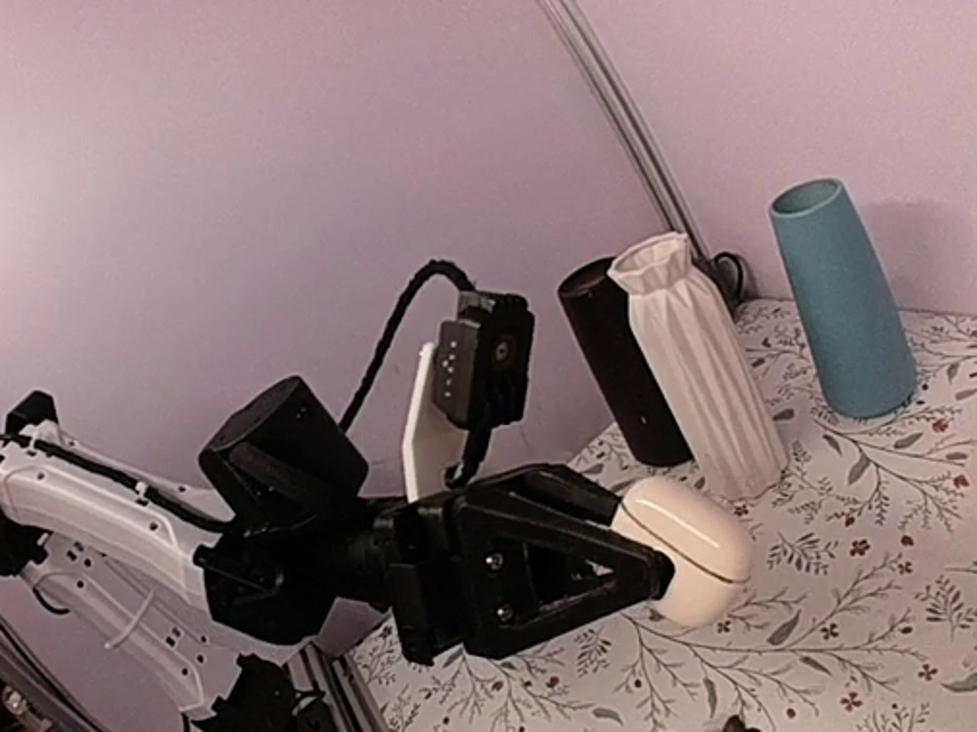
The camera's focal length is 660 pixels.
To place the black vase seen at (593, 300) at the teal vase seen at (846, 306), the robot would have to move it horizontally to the right in the image.
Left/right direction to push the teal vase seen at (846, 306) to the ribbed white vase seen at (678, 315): left.
